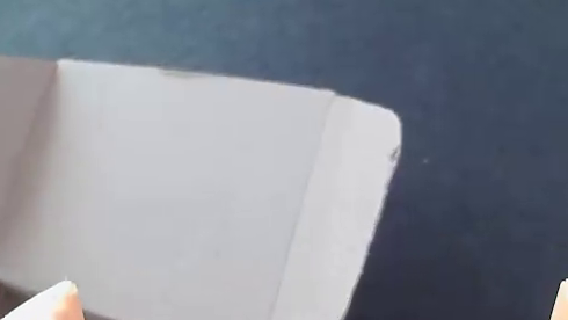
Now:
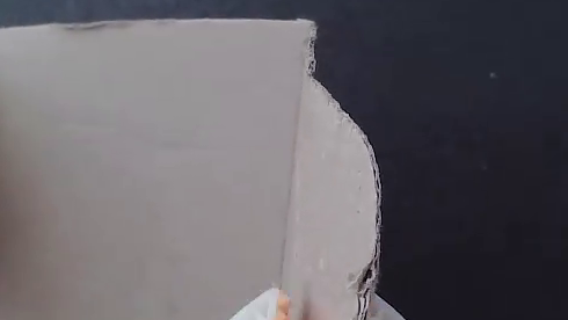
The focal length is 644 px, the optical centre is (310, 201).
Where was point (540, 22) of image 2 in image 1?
[465, 128]
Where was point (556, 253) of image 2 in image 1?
[463, 286]
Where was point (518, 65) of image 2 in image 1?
[444, 157]
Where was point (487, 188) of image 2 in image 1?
[413, 239]
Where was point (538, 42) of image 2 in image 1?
[461, 142]
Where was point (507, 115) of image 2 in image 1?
[432, 190]
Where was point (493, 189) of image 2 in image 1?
[418, 240]
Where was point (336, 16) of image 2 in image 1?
hidden
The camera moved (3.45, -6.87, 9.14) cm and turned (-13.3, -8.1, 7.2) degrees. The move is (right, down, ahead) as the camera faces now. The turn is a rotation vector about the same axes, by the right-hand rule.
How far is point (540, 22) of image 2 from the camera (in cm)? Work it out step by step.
Same point in image 1: (465, 128)
Lens distortion: too large to triangulate
Depth: about 27.8 cm
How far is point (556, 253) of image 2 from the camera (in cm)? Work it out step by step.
Same point in image 1: (463, 286)
Lens distortion: too large to triangulate
Depth: about 25.2 cm
